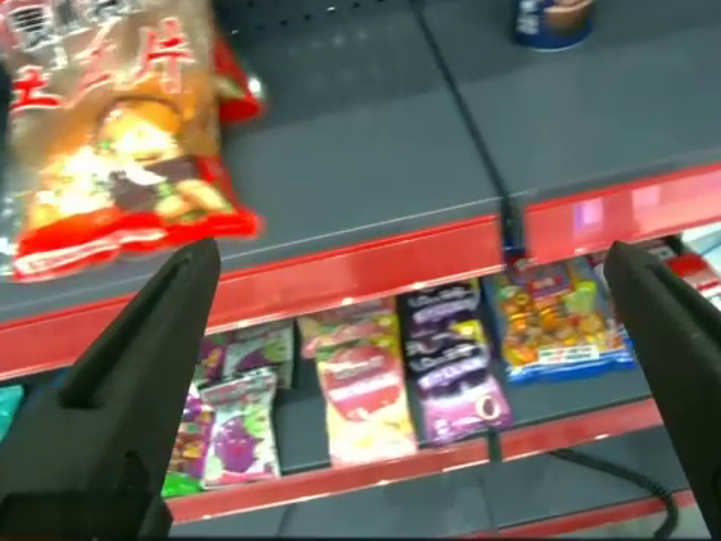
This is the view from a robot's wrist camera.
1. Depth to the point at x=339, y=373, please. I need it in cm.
67.7 cm
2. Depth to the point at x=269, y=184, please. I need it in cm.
37.0 cm
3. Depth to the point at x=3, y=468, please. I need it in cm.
6.9 cm
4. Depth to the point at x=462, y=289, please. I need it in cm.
73.7 cm
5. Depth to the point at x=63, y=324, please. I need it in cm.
33.7 cm
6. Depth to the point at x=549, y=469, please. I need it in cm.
94.8 cm
